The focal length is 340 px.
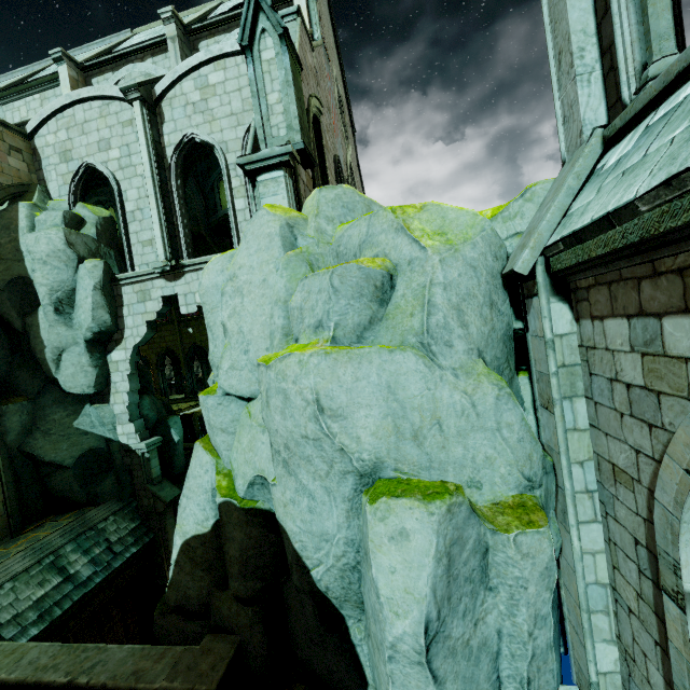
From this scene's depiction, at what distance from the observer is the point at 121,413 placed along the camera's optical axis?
44.4 ft

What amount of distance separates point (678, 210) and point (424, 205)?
3304mm

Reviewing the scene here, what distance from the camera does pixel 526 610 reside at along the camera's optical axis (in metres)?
3.66

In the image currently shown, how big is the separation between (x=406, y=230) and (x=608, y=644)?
19.4ft

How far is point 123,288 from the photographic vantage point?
1321cm

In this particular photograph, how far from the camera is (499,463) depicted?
4.18 m

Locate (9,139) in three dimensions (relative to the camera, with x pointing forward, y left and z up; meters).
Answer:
(13.10, 12.75, 7.80)

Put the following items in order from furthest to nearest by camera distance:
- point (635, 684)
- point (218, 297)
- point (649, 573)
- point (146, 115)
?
point (146, 115), point (218, 297), point (635, 684), point (649, 573)

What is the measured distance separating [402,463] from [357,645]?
3.09 metres

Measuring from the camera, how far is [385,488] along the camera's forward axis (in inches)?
146

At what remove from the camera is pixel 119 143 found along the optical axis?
1319 cm

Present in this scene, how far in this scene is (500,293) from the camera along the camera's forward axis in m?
4.79

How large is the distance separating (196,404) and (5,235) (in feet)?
61.9

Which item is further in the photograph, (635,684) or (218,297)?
(218,297)

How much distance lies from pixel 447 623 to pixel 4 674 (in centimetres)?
803

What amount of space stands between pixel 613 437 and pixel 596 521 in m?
1.35

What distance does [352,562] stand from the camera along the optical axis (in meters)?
4.41

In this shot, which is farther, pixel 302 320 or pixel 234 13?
pixel 234 13

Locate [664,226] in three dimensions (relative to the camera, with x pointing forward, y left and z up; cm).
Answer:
(235, -218, 81)

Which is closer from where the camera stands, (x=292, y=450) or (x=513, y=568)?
(x=513, y=568)

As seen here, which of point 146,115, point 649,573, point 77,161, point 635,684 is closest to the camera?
point 649,573

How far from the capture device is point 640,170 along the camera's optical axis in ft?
8.89

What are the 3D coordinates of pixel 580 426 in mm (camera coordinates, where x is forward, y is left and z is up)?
(4262, -2910, -1005)
